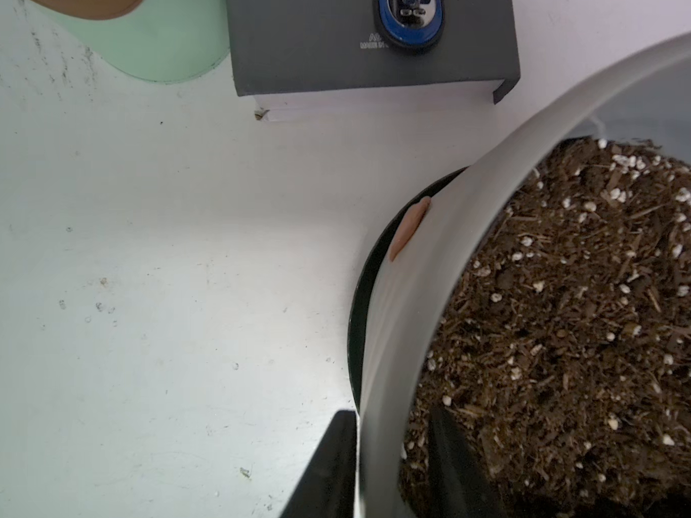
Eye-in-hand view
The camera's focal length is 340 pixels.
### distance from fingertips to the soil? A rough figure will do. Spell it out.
Ten centimetres

